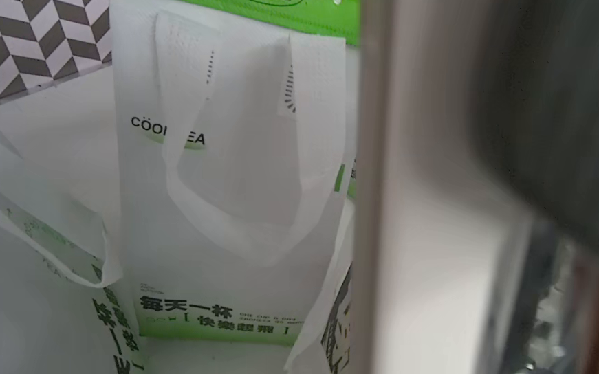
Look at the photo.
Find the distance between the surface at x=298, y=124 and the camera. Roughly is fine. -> 0.21 m.
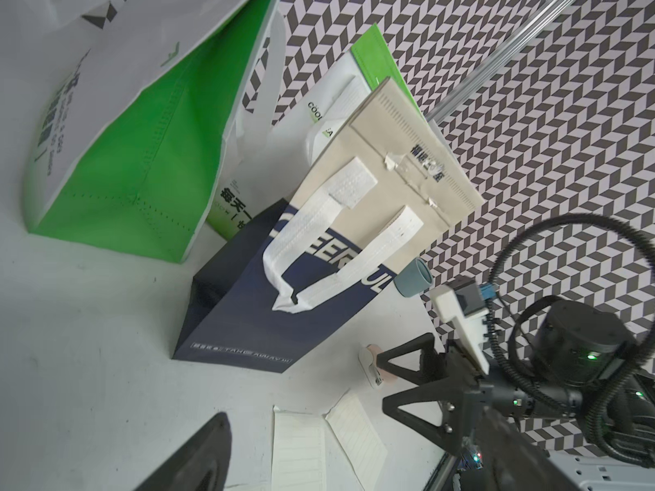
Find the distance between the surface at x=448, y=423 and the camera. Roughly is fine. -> 0.24 m.
